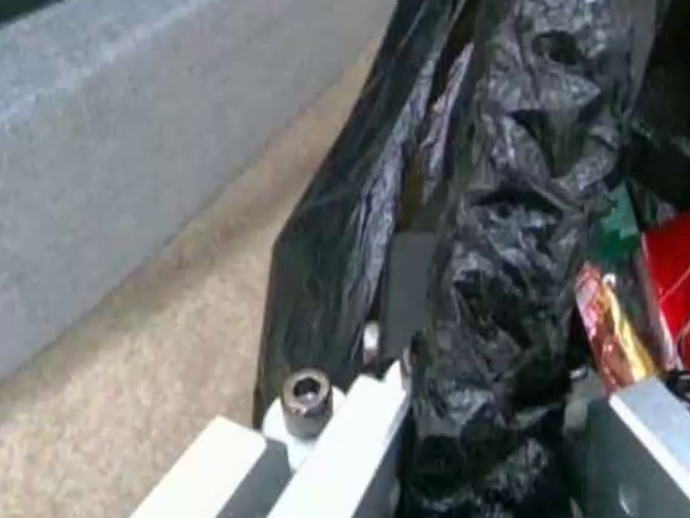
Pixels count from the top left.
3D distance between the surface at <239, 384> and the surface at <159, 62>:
187 mm
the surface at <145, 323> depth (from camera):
473 mm
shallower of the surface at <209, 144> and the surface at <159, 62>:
The surface at <159, 62>
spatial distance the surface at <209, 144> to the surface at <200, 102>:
44 mm
